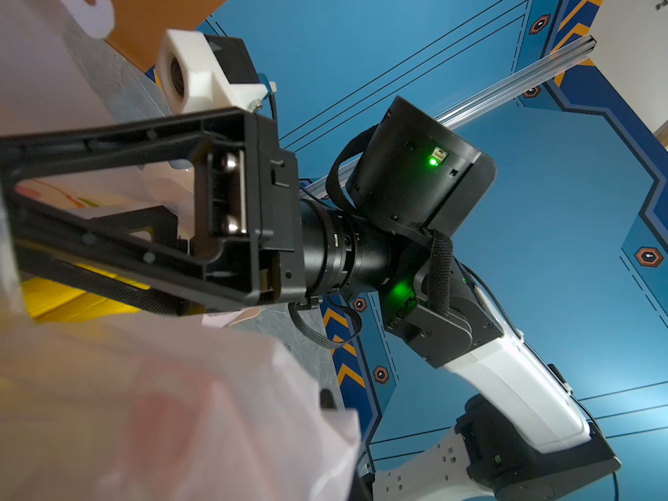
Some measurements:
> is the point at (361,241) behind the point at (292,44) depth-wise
no
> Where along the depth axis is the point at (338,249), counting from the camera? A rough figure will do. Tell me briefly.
Roughly 156 millimetres.
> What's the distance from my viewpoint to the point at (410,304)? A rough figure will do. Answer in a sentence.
The depth is 177 millimetres.
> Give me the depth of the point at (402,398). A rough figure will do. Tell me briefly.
Roughly 778 millimetres.
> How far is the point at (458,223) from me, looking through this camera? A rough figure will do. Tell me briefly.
168 millimetres.
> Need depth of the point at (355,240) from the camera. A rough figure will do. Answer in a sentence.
I'd estimate 166 millimetres.
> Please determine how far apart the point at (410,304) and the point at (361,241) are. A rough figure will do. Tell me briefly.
Best guess: 48 millimetres.
